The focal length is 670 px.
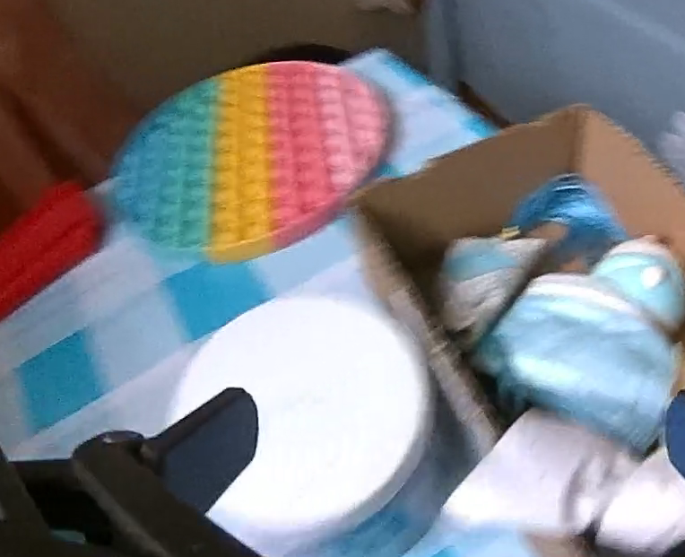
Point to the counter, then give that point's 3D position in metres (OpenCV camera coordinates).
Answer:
(128, 345), at (-0.121, 0.038, 0.364)

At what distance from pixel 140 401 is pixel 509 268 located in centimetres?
20.0

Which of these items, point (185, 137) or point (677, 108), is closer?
point (185, 137)

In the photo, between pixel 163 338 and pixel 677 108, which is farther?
pixel 677 108

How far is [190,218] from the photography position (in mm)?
405

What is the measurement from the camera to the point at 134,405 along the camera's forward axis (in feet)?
1.105

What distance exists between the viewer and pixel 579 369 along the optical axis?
238 mm

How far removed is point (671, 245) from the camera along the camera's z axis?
0.915ft

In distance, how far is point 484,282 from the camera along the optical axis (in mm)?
285

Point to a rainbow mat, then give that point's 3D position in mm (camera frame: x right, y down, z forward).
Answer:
(254, 166), at (-58, -71, 425)

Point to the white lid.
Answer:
(299, 408)

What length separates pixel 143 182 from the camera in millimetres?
439

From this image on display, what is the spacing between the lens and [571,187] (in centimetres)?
33.2

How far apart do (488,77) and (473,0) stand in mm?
128

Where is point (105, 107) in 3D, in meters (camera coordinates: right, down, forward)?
(-0.379, -0.258, 0.980)

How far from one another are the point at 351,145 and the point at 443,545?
256mm

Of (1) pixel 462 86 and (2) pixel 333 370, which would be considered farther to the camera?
(1) pixel 462 86

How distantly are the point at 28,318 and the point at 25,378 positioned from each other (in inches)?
1.80

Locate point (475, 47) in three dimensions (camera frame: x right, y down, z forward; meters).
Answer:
(0.204, -0.364, 0.999)

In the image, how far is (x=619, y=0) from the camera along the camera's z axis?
0.693 metres
